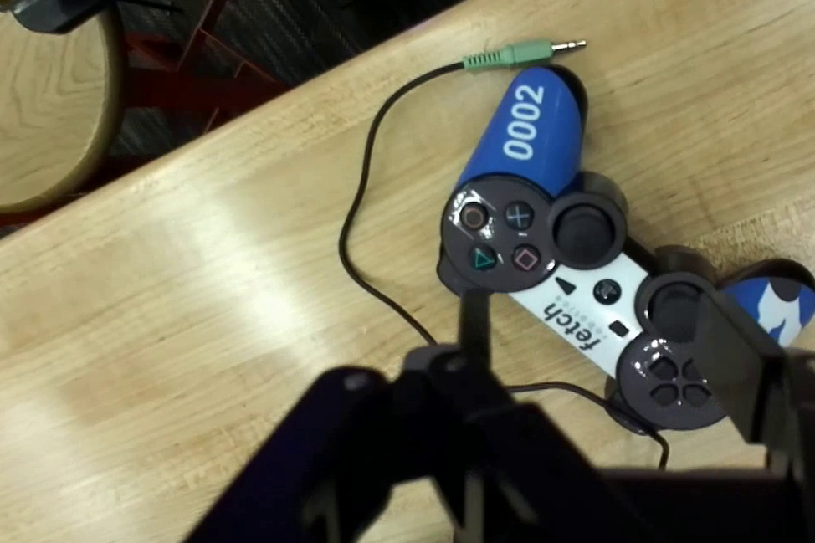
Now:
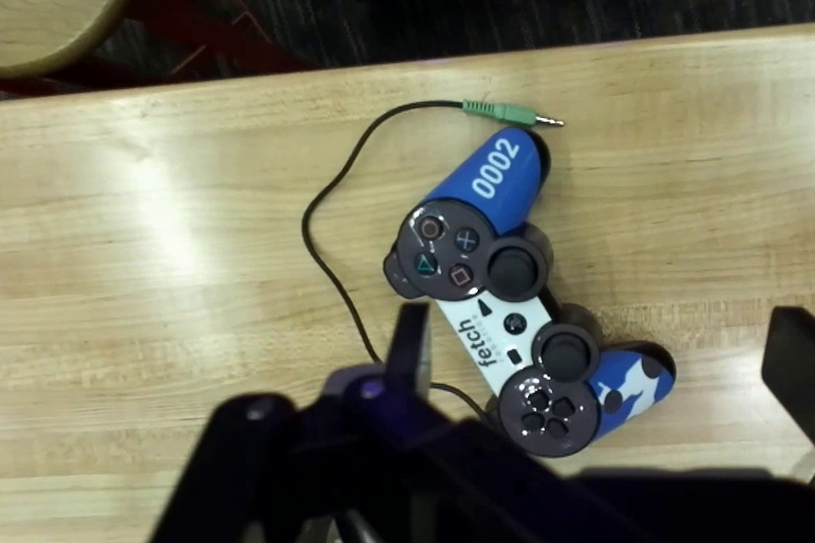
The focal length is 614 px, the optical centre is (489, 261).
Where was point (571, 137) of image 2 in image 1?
[600, 55]
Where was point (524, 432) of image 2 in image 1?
[657, 409]
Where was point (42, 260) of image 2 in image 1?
[107, 378]
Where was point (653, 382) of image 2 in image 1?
[793, 305]
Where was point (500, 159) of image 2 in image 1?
[527, 109]
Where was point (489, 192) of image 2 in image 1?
[525, 152]
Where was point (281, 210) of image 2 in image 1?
[314, 249]
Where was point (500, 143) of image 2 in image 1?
[521, 91]
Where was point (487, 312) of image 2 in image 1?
[570, 289]
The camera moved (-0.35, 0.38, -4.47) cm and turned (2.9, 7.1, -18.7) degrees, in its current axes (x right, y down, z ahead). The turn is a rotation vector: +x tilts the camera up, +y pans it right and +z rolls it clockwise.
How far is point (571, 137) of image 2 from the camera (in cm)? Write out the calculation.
In image 1: (600, 55)
Lens distortion: small
Without the rotation = (600, 55) rotated by (-2.9, -7.1, 18.7) degrees = (576, 125)
Disparity in y = 125 - 137 = -12 px
Pixels from centre = 125 - 261 = -136 px
Depth = (focal length · move down - pixels from centre · move ahead) / disparity = (614 · 0.38 - (-136) · (-4.47)) / (-12) = (233.32 - 607.92) / (-12) = -374.6 / (-12) = 31.2 cm
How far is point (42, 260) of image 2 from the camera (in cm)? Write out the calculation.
In image 1: (107, 378)
Lens distortion: small
Without the rotation = (107, 378) rotated by (-2.9, -7.1, 18.7) degrees = (-35, 267)
Disparity in x = -35 - 42 = -77 px
Pixels from centre = -35 - 489 = -524 px
Depth = (focal length · move right - pixels from centre · move ahead) / disparity = (614 · (-0.35) - (-524) · (-4.47)) / (-77) = (-214.9 - 2342.28) / (-77) = -2557.18 / (-77) = 33.2 cm
